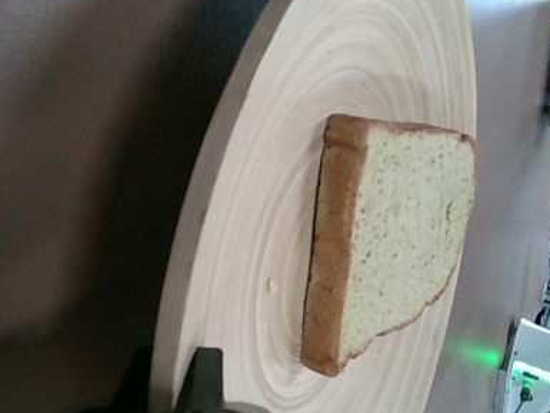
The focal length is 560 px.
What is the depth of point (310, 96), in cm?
21.1
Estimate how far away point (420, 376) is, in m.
0.354
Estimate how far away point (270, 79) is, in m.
0.176
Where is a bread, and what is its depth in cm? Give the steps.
Location: (397, 182)
Edge pixels: (377, 335), (404, 124)
Size in the image = sqrt((404 - 377)^2 + (335 - 124)^2) = 213 px
Actual size ≈ 10.3 cm
Depth = focal length * actual size / size in the image = 560 * 10.3 / 213 = 27.1 cm
